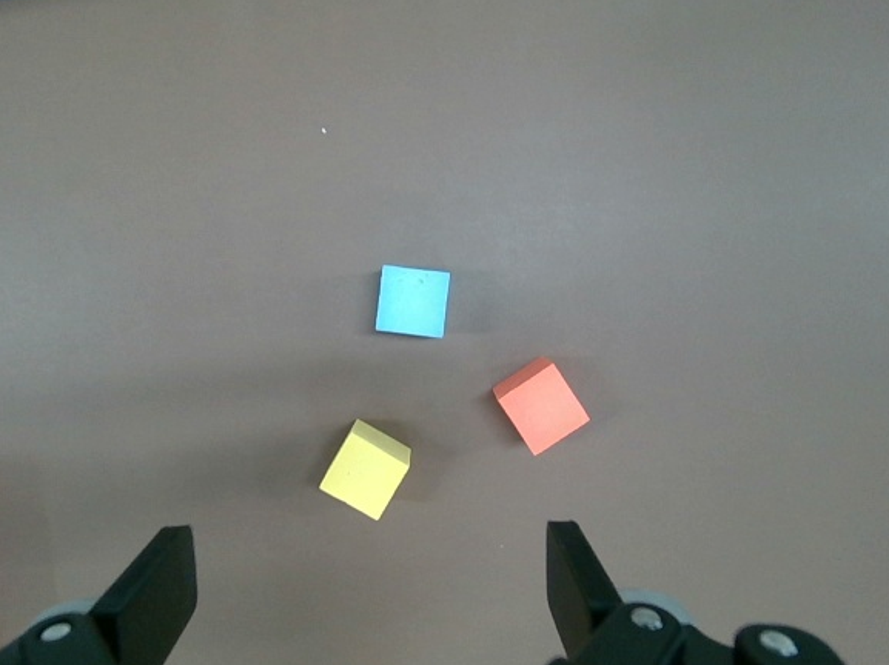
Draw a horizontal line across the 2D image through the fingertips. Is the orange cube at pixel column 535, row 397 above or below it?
above

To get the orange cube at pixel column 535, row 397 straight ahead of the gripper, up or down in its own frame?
down

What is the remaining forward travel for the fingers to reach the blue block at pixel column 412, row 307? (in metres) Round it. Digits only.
0.38

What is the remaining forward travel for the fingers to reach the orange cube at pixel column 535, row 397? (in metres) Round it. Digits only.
0.37

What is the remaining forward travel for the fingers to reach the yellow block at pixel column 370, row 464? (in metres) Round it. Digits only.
0.37

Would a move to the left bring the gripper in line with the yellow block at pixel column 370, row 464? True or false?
true

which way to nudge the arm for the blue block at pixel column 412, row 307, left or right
right

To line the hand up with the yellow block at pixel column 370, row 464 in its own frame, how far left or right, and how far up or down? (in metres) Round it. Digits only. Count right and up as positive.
-0.02, -0.12

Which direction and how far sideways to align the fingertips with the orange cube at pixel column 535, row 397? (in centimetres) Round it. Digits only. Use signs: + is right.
+13

